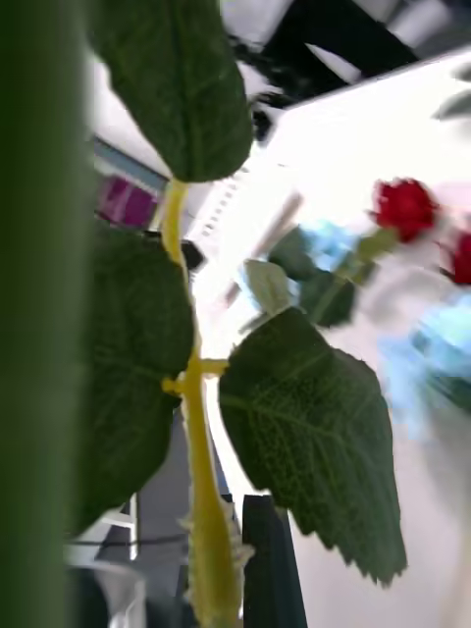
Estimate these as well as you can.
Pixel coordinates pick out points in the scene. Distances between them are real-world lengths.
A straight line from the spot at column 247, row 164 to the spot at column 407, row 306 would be 67.8 cm long.
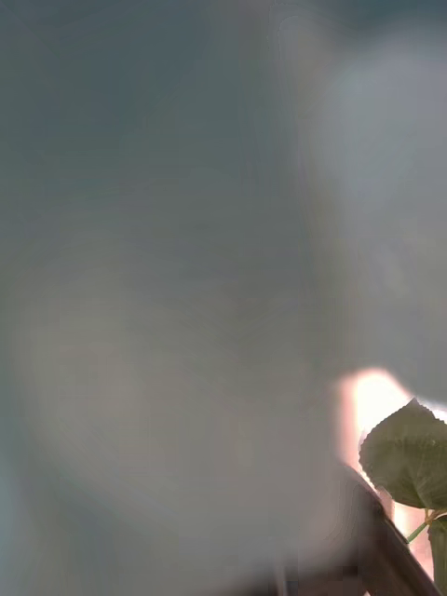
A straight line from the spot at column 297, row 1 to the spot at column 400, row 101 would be 16.3 cm long.
